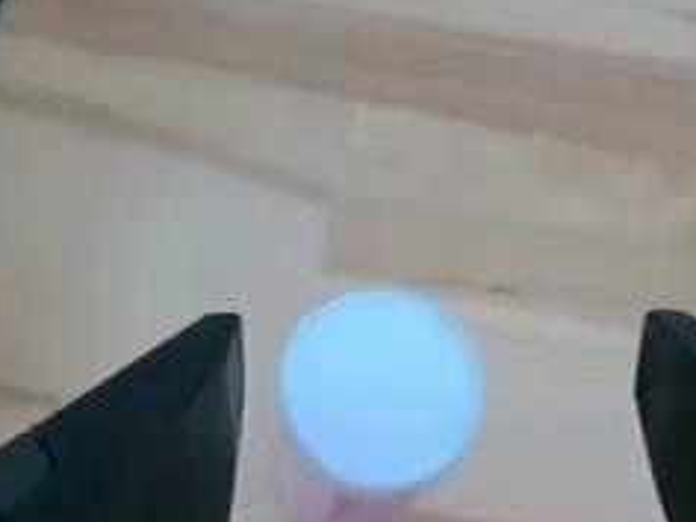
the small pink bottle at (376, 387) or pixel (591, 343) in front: small pink bottle at (376, 387)
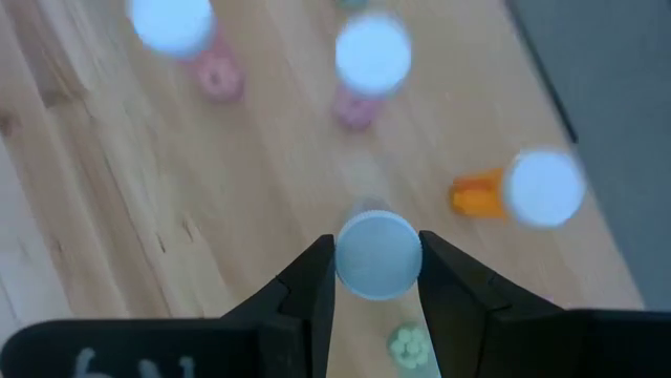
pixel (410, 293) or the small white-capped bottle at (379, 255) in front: small white-capped bottle at (379, 255)
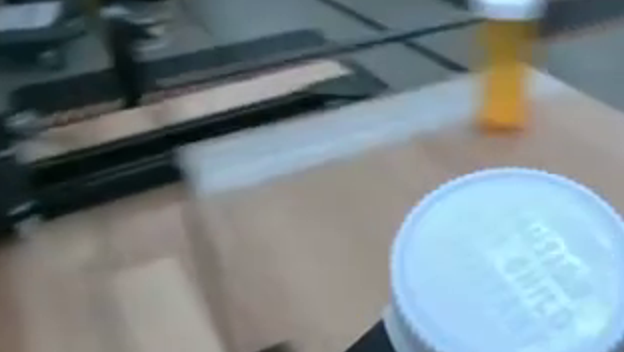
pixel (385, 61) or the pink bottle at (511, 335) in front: pink bottle at (511, 335)
